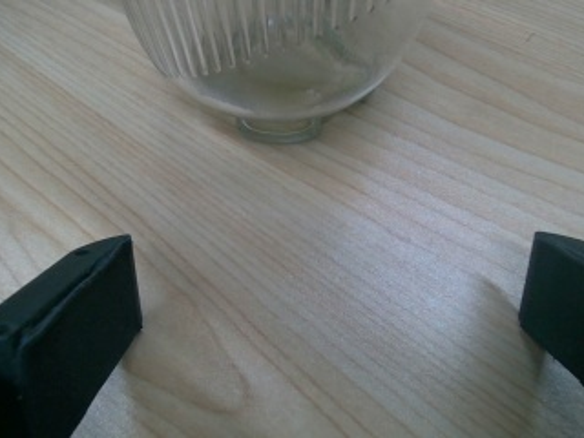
From the camera's point of view, is the spot at pixel (188,114) more than 2 in away? (Y/N) Y
What is the depth value of the spot at pixel (508,311) in inches? Roughly is fine. around 4 in
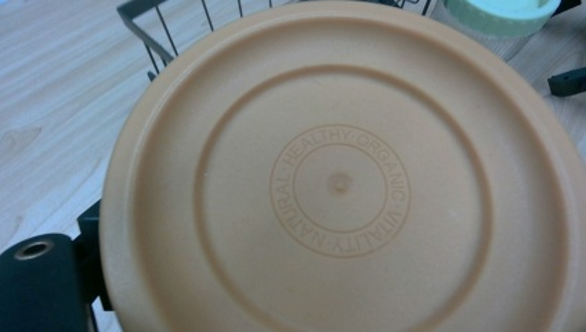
From the camera's point of view, is the spot at pixel (138,96) more than 8 in away? (Y/N) Y
What is the depth value of the spot at pixel (25,17) in inches? Roughly is fine. around 12 in
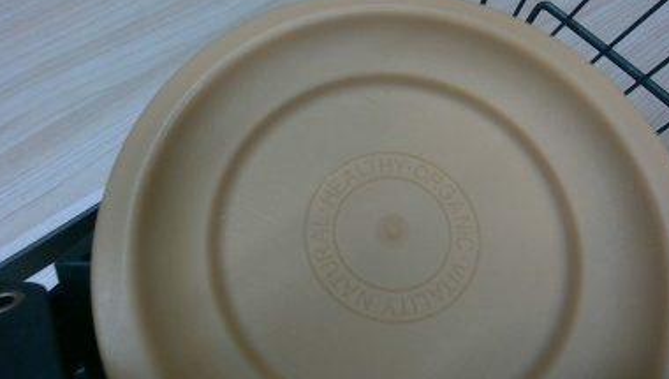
From the camera's point of view, is the spot at pixel (564,314) more than 5 in away? (Y/N) N
What is the depth value of the tan lid located at (393,222) in inches? Roughly is fine. around 2 in
